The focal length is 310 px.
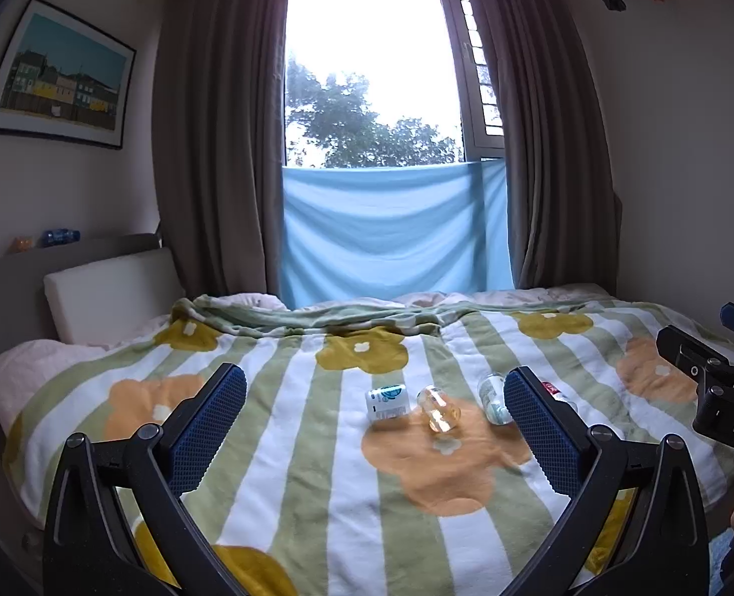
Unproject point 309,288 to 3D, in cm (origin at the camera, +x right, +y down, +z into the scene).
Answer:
(-25.4, -4.2, 136.3)

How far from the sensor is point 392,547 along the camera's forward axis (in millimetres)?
303

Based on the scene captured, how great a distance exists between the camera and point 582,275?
4.190 feet

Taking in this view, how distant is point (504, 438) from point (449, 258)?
103.4cm

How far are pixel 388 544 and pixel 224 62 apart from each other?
1.40 metres

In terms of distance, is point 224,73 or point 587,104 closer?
point 224,73

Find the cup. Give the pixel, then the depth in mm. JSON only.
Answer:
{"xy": [438, 408], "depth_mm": 551}

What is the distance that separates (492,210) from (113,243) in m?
1.62

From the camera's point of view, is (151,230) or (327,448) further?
(151,230)

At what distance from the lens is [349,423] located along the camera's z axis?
584mm

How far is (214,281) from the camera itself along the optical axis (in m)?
1.19

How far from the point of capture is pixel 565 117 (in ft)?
3.38

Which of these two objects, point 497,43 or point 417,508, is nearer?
point 417,508

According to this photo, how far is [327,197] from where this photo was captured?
1271 mm

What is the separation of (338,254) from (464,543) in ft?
3.91

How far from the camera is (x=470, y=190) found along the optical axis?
1322mm

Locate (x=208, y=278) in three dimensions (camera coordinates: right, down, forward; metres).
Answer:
(-0.669, -0.076, 1.190)

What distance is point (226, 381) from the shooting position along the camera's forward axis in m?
0.10
